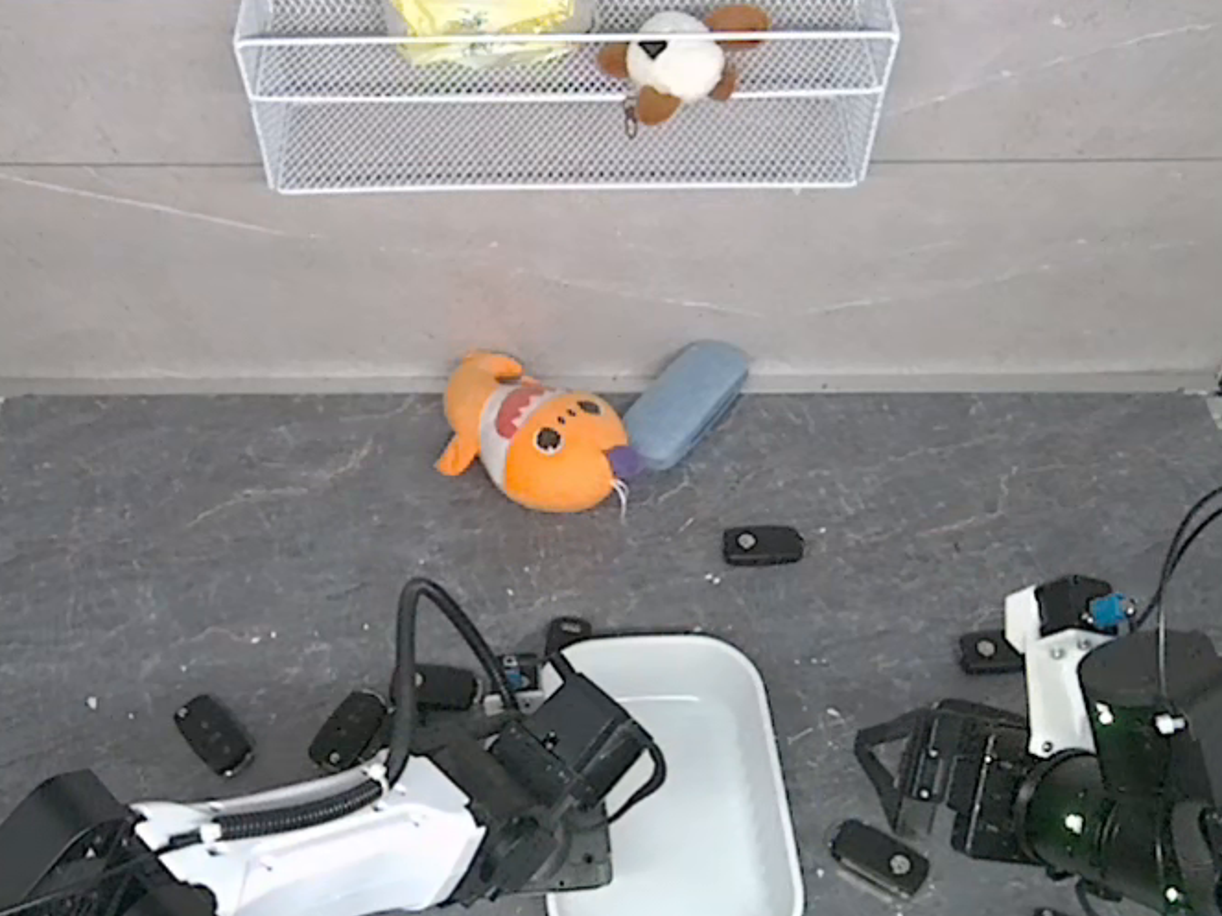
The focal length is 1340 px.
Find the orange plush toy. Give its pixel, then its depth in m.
(540, 446), 1.074 m
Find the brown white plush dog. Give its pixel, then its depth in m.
(675, 56), 0.872 m
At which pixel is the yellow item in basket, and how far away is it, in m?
(435, 23), 0.856 m
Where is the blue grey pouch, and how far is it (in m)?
(693, 391), 1.197 m
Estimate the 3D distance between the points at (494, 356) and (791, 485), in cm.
29.2
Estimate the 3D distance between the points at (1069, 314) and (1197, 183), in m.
0.149
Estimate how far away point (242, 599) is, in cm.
109.7
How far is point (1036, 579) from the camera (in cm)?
109.7
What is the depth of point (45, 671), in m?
1.047
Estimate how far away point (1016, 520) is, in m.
1.140
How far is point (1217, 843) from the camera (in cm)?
55.0
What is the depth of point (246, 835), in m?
0.531
